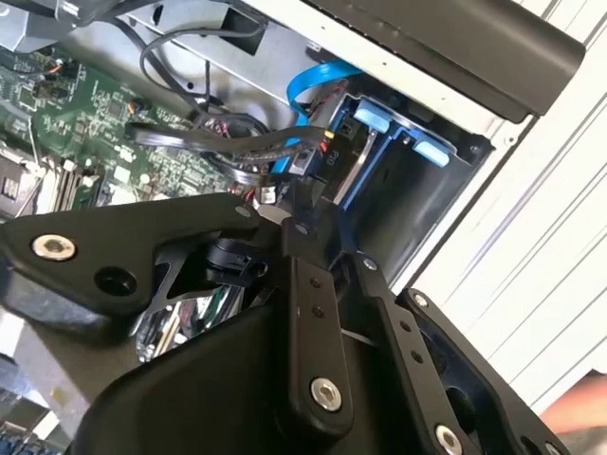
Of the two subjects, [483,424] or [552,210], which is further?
[552,210]

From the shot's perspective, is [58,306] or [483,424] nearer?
[58,306]

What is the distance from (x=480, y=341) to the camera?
0.382m

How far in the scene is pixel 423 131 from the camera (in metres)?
0.174

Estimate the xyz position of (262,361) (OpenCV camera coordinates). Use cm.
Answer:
(-0.8, 2.7, 7.5)

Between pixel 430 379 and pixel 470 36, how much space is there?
5.10 inches

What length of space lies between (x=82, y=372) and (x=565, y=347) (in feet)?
1.452

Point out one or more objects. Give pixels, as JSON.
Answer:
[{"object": "blue flat cable", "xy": [308, 85]}]

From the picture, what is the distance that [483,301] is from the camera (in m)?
0.365

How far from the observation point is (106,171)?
0.345 metres

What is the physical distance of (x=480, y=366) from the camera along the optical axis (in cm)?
9.6

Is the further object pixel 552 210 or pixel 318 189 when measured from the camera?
pixel 552 210

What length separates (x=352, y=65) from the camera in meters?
0.158

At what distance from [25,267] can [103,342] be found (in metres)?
0.018

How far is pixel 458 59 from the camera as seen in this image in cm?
14.6

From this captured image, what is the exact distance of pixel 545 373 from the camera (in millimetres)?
387

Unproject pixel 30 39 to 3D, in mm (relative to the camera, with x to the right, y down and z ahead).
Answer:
(-173, -119, 237)

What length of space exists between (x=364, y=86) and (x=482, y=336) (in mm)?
313
